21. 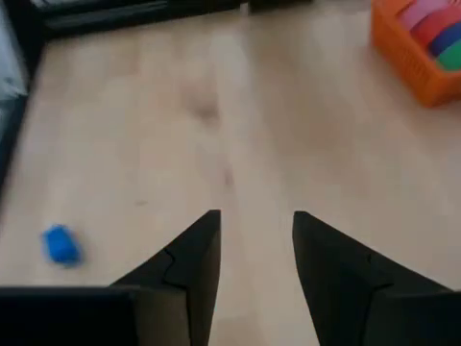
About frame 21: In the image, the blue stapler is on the left.
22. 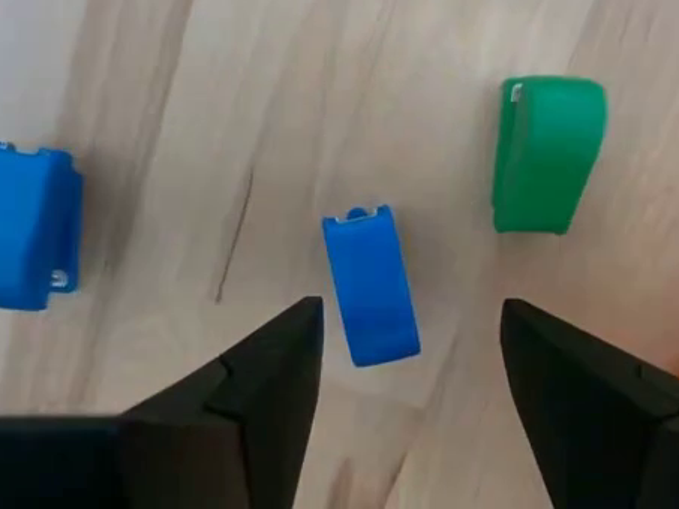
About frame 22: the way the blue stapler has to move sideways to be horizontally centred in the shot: right.
